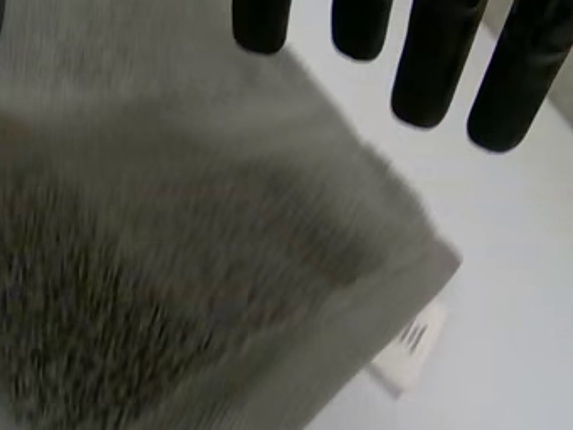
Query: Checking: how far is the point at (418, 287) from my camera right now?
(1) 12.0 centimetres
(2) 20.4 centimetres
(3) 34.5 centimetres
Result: 3
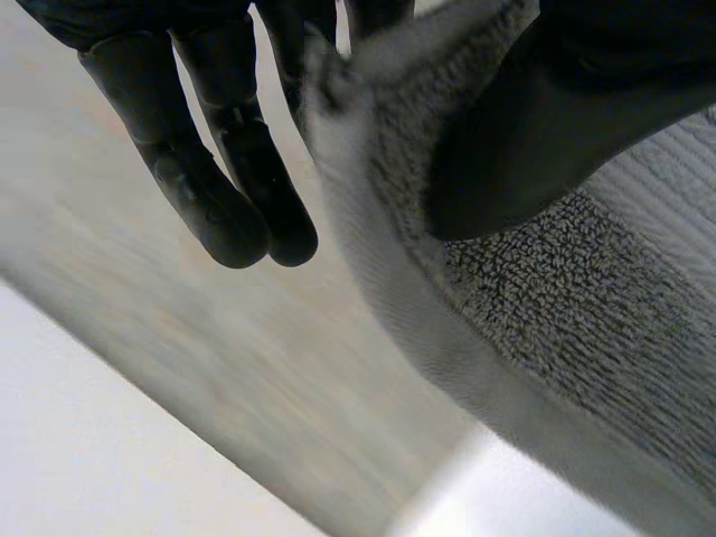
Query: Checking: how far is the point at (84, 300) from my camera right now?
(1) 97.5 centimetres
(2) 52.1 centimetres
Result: 2
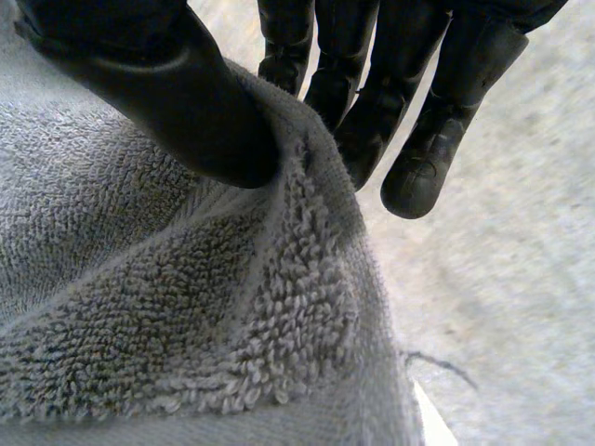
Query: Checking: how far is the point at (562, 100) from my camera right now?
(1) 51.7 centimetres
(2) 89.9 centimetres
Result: 1
